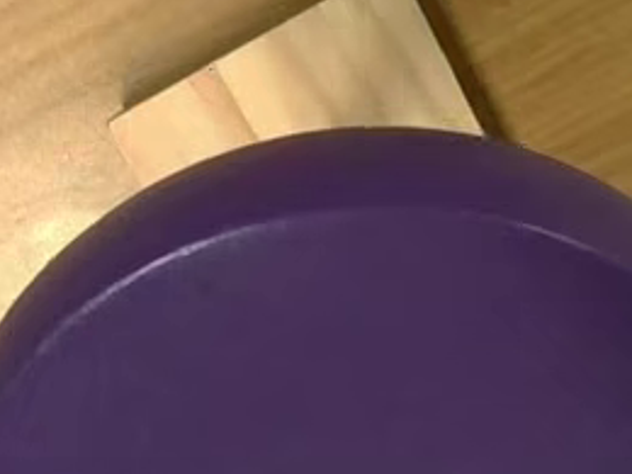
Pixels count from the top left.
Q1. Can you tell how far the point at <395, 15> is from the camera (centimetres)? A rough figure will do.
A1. about 24 cm

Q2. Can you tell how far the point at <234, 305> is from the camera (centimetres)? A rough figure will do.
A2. about 7 cm

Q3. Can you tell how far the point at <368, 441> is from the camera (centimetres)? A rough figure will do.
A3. about 7 cm

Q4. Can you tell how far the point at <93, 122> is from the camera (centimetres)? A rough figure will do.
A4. about 26 cm

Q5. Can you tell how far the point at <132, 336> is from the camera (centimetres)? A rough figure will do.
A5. about 7 cm

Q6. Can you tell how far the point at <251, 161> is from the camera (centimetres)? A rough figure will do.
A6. about 7 cm

